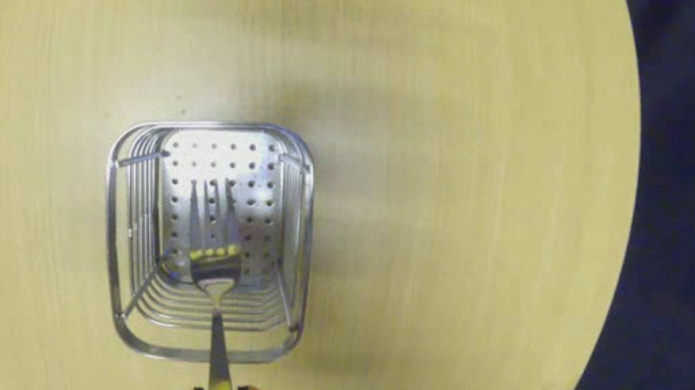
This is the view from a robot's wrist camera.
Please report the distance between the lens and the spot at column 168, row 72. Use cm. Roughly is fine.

That's 24 cm.

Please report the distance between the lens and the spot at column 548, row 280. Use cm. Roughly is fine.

That's 32 cm.

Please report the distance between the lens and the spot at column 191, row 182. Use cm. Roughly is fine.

That's 24 cm.

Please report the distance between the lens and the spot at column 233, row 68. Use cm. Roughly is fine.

That's 25 cm.

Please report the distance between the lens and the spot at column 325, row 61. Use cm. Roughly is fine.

That's 26 cm.

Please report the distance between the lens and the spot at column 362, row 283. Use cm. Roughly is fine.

That's 28 cm.

